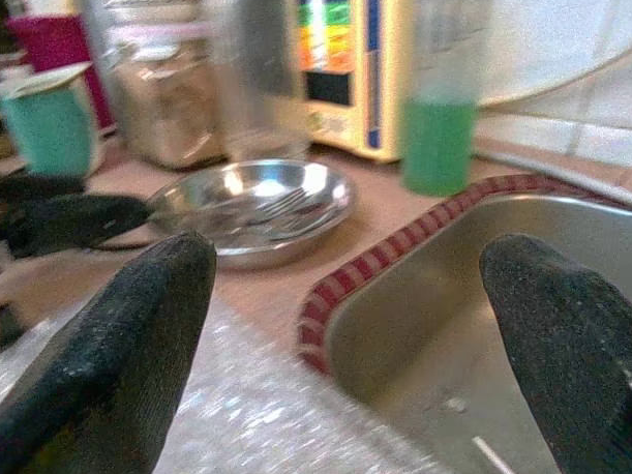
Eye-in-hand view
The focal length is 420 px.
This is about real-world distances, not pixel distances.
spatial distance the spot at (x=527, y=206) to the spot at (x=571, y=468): 37 centimeters.
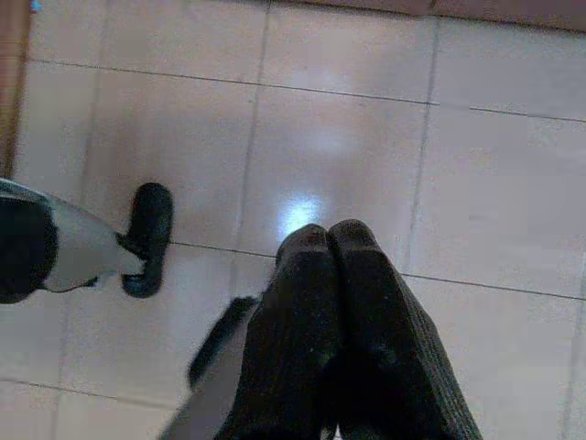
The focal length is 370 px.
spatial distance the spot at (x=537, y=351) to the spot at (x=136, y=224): 73 centimeters.
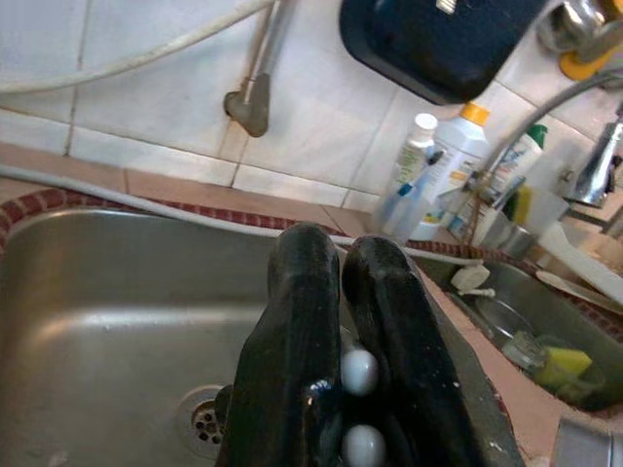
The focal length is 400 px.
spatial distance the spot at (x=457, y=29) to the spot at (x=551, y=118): 37 centimeters.
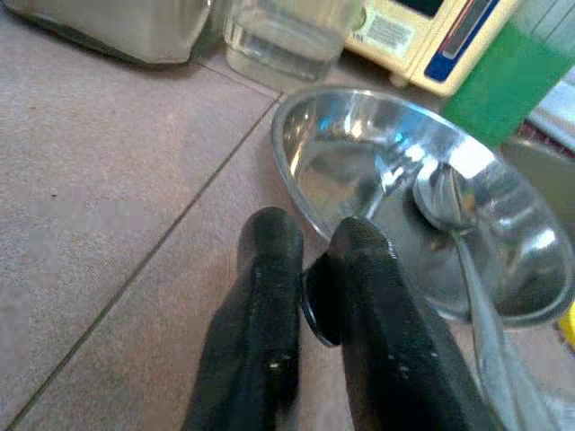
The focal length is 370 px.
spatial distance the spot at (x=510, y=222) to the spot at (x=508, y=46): 14 centimeters.
